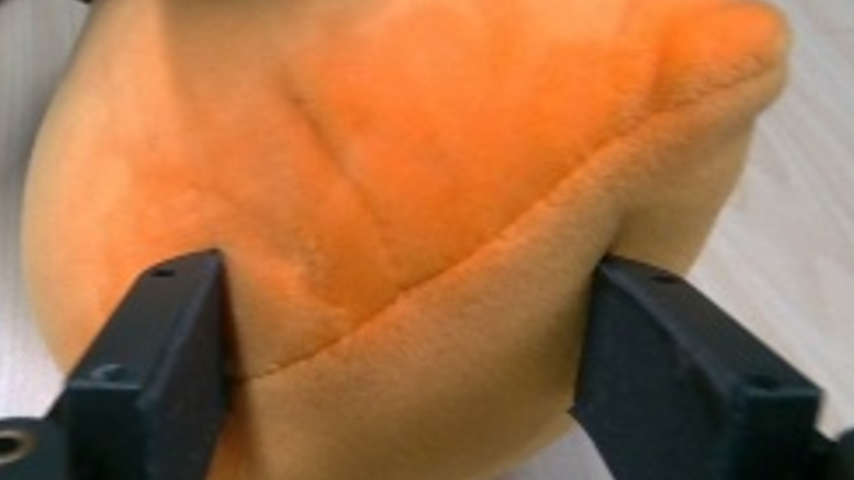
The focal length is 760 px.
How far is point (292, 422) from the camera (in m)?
0.094
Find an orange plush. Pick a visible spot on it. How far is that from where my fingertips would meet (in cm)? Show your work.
Where the fingertips would meet: at (388, 297), depth ~ 11.2 cm
Orange plush: at (446, 120), depth ~ 8.9 cm
Forward = object depth - fingertip depth = 8.9 - 11.2 = -2.3 cm
Right of the fingertips ~ 0.5 cm
Down from the fingertips ~ -2.2 cm
Straight-line distance = sqrt(forward**2 + right**2 + down**2) = sqrt((-2.3)**2 + 0.5**2 + (-2.2)**2) = 3.2 cm
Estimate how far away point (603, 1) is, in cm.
9.9
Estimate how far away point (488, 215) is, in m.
0.086
